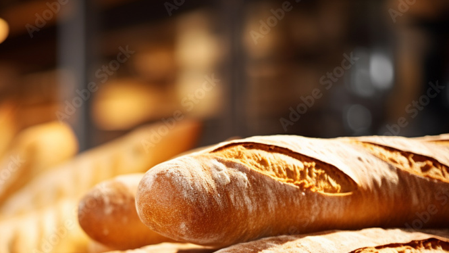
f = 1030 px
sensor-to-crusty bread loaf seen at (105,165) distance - 1.44 metres
